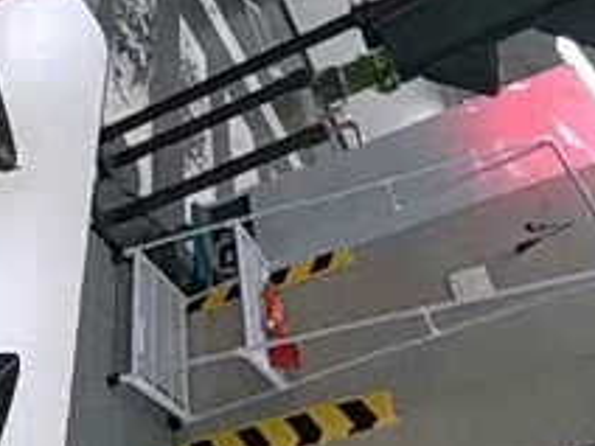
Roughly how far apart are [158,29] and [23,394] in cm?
356.0

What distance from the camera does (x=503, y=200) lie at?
7.526 ft

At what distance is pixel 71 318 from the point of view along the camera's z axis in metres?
0.462

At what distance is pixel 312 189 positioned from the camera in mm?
2758

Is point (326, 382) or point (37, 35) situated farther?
point (326, 382)

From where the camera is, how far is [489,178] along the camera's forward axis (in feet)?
8.179

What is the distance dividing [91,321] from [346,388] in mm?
879

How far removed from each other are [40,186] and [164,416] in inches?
71.89

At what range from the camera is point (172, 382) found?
84.62 inches

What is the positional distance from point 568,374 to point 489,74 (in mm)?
973

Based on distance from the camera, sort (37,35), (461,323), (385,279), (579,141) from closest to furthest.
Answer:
(37,35) < (461,323) < (385,279) < (579,141)

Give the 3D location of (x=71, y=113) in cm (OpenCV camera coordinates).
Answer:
(-22.4, -10.8, 58.9)

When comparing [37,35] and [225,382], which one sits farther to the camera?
[225,382]

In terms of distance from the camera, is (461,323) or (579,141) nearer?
(461,323)

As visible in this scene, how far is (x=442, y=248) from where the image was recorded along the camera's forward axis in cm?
226.4

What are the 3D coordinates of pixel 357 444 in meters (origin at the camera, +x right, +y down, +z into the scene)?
(0.209, 0.785, 2.140)

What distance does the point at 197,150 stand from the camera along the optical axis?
360.4 centimetres

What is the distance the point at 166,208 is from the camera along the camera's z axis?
2.798m

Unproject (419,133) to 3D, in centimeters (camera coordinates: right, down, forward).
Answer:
(56.1, -41.6, 295.5)

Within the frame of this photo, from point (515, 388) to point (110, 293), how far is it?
1375 mm

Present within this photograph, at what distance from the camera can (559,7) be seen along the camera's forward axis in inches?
72.79

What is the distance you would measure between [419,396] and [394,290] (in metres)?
0.412

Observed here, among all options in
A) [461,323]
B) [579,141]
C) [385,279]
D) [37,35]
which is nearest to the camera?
[37,35]
